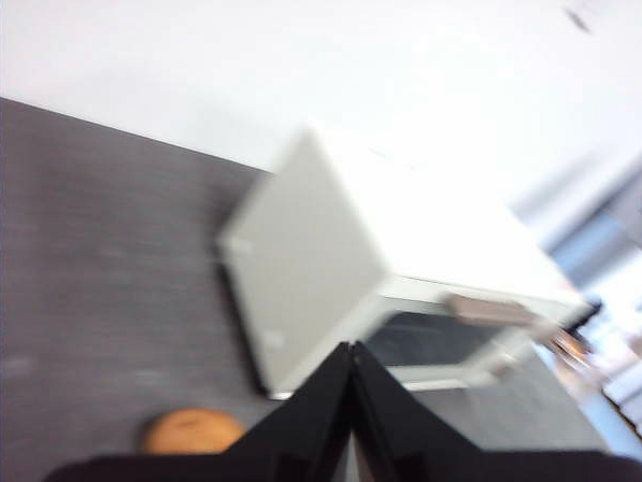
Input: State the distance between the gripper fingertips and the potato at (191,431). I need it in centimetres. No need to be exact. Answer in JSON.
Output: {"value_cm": 26}
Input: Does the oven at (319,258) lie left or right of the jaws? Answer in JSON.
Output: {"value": "left"}
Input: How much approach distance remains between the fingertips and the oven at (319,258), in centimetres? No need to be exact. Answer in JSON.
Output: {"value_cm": 27}
